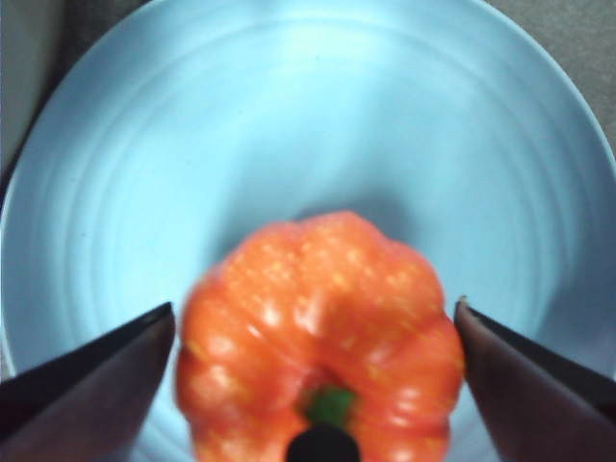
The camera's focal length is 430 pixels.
Operator: Which of the pumpkin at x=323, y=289 or the plate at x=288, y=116 is nearest the gripper's fingertips?
Robot: the pumpkin
